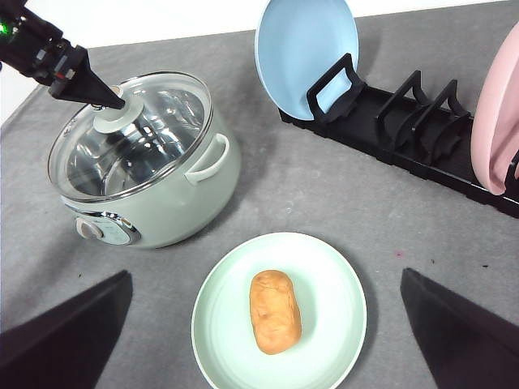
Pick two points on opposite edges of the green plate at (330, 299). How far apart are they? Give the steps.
True size ~ 19.8 cm
Edge pixels: (194, 310), (366, 310)
Size in the image = 366 - 194 = 172 px
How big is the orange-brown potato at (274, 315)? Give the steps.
True size ~ 8.5 cm
Edge pixels: (266, 271), (282, 351)
Size in the image = sqrt((282 - 266)**2 + (351 - 271)**2) = 82 px
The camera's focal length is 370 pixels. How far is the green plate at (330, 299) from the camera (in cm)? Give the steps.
Depth = focal length * true size / size in the image = 370 * 19.8 / 172 = 42.6 cm
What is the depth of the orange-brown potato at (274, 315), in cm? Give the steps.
Depth = focal length * true size / size in the image = 370 * 8.5 / 82 = 38.4 cm
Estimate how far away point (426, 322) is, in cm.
9.7
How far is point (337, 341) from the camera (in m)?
0.393
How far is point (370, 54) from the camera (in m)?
0.680
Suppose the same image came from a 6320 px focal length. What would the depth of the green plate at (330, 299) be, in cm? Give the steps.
Depth = focal length * true size / size in the image = 6320 * 19.8 / 172 = 727.5 cm
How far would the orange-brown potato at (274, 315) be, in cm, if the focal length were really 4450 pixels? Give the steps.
Depth = focal length * true size / size in the image = 4450 * 8.5 / 82 = 461.3 cm
